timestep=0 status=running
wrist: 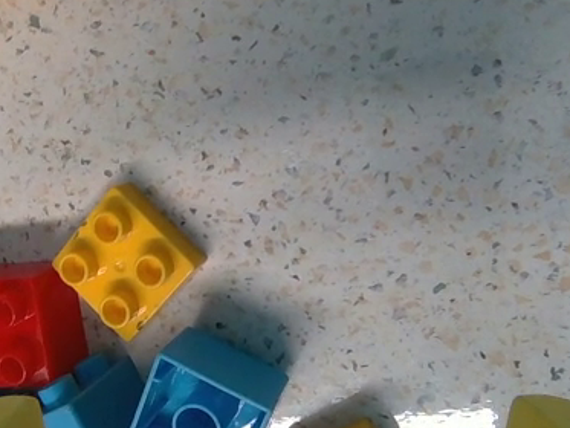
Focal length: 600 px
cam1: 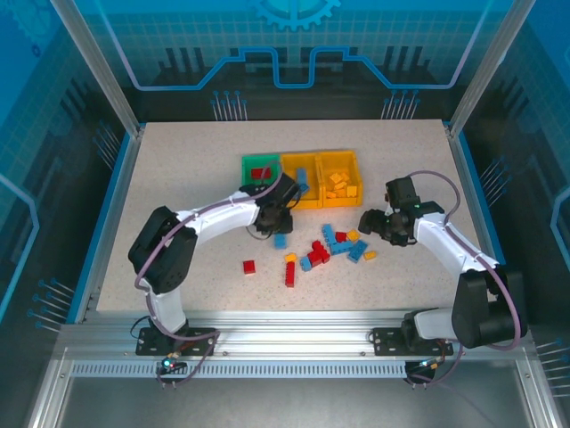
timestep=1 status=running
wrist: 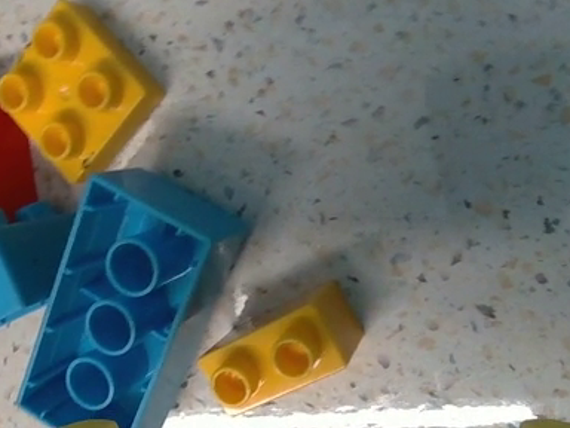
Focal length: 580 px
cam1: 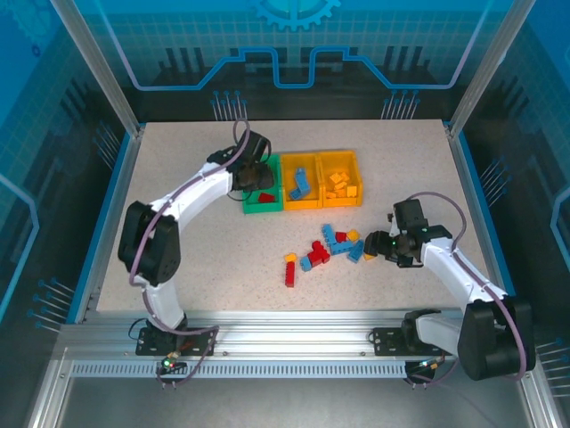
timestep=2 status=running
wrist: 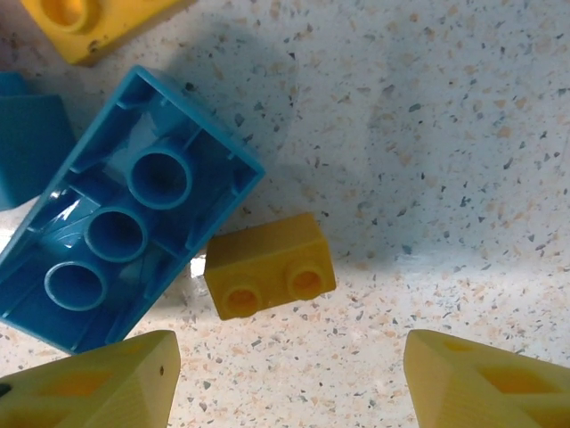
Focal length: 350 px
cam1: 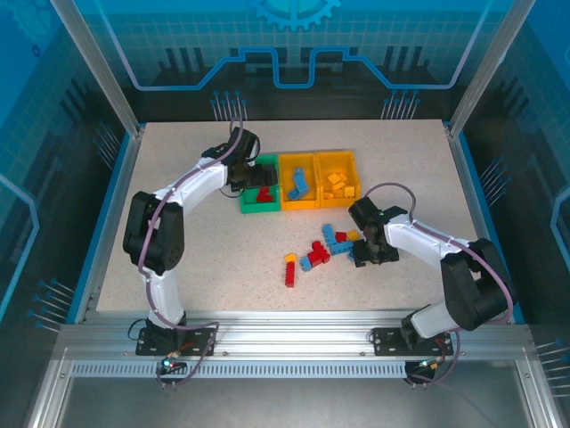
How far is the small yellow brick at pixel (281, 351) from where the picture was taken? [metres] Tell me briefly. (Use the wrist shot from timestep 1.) Depth: 0.120 m.
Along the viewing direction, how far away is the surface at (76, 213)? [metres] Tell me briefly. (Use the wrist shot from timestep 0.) Close to 0.173 m.
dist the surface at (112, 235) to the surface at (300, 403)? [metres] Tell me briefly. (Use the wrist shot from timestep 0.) 0.069 m or so.
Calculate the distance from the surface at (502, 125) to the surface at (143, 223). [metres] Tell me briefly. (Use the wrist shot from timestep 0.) Best guess: 0.093 m.
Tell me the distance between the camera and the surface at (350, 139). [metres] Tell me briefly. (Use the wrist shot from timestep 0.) It's 0.151 m away.
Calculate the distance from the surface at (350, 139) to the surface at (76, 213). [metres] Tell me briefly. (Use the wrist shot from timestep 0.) ~0.082 m
